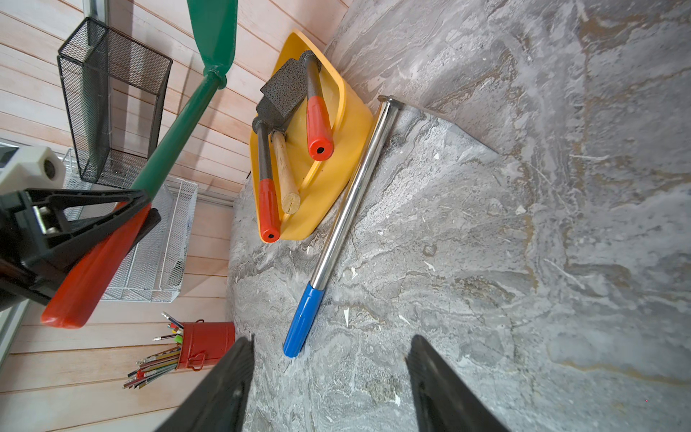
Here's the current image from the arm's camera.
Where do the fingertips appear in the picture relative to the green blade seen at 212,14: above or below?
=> below
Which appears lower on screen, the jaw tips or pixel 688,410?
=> pixel 688,410
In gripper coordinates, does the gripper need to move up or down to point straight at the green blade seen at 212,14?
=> up
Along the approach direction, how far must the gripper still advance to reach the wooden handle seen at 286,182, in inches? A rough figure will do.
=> 9in
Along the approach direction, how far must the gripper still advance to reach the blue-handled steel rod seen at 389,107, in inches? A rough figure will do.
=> 9in
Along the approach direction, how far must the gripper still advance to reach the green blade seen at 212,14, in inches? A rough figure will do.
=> 13in
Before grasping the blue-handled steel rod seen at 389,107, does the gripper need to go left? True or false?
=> false
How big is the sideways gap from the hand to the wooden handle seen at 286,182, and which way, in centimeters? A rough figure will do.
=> 6cm to the left
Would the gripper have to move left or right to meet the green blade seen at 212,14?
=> left
